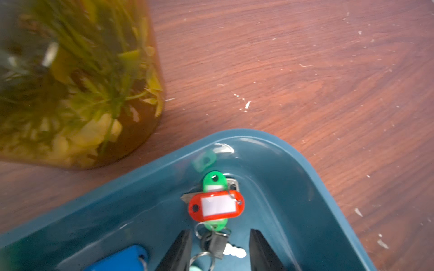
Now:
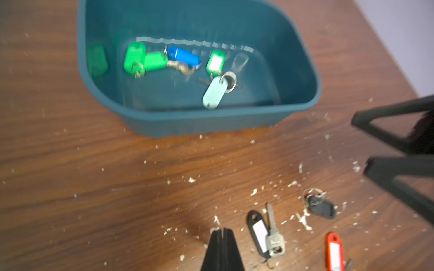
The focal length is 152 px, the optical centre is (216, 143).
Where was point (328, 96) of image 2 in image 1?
[381, 188]
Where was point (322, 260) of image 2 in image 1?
out of view
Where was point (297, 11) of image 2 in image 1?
[305, 21]
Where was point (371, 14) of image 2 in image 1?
out of view
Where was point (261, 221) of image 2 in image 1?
out of view
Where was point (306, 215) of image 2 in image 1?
out of view
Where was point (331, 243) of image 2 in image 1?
out of view
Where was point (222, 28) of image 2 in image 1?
[159, 187]
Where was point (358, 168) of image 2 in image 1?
out of view
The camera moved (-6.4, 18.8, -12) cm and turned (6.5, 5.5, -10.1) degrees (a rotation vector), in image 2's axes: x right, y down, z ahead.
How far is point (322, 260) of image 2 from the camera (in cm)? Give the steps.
In image 1: out of view, so can't triangulate
Depth ≈ 19.0 cm
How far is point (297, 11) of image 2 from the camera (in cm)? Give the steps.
In image 1: (305, 21)
Lens distortion: small, but non-square pixels can throw off triangulation
Depth ≈ 37.5 cm
